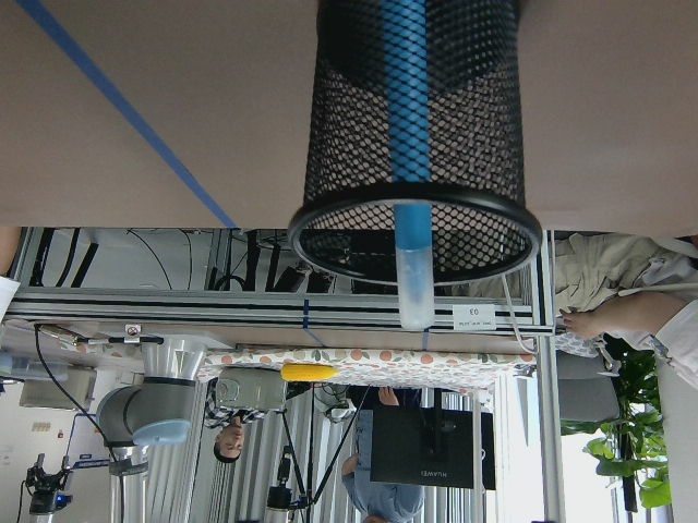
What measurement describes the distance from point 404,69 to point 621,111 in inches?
7.63

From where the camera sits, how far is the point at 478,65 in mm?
140

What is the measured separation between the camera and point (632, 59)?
23.1 cm

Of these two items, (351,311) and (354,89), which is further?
(351,311)

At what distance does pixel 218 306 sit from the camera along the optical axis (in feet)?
2.814

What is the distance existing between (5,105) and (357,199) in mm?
282

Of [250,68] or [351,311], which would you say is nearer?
[250,68]

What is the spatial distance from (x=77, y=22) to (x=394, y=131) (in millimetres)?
185

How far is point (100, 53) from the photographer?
0.251 meters

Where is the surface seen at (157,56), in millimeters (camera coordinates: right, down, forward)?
(-96, -102, 251)

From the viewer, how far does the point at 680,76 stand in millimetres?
241

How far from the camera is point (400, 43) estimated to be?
13.8 centimetres

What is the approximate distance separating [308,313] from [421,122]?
0.738 metres

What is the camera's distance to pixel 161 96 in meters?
0.284

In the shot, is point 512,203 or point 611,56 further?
point 611,56

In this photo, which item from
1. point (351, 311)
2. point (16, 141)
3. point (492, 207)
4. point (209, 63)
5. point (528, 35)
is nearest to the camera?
point (492, 207)

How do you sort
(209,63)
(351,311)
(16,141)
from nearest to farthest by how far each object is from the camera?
(209,63) < (16,141) < (351,311)

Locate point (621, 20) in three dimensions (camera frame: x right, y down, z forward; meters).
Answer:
(0.114, -0.100, 0.209)

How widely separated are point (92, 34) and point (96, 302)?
722 mm

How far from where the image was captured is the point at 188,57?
0.816ft

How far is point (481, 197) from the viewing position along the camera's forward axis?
0.407 ft

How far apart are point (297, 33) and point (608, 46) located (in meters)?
0.139

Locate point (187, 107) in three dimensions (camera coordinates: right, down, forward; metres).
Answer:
(-0.094, -0.089, 0.292)
